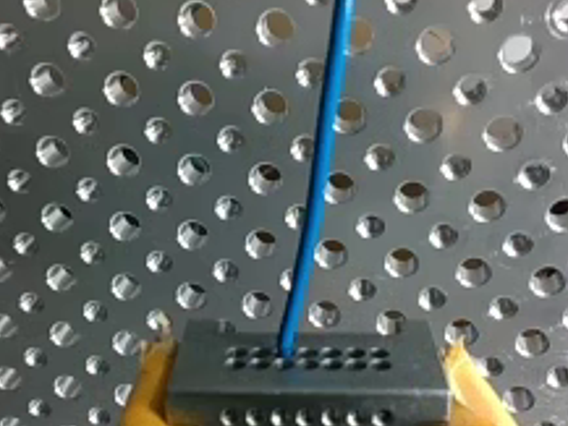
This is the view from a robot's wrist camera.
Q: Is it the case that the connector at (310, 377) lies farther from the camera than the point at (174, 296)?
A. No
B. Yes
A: A
